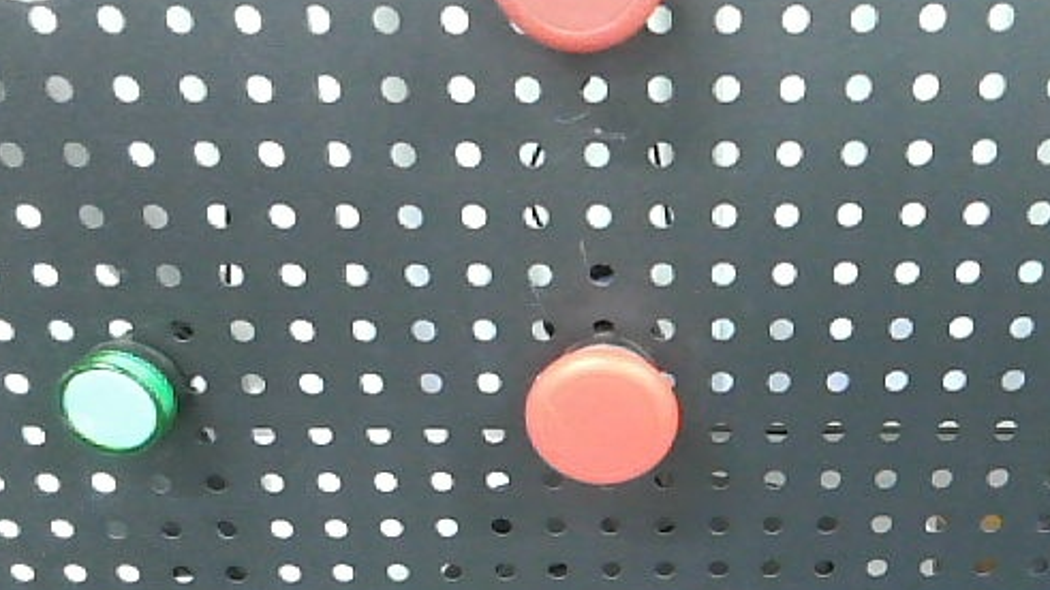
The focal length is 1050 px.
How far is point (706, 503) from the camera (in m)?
0.303
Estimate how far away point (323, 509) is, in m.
0.303
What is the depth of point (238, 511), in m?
0.304
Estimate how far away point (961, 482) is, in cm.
30.0
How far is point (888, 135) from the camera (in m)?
0.256
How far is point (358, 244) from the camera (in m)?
0.267
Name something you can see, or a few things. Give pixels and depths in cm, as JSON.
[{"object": "black perforated pegboard panel", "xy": [298, 214], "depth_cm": 26.3}]
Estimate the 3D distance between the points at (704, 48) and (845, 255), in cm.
6.3
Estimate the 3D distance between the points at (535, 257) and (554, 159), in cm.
2.6
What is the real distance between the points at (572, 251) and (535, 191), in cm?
1.8
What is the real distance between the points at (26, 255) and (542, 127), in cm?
13.7
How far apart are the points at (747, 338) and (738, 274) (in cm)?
1.8
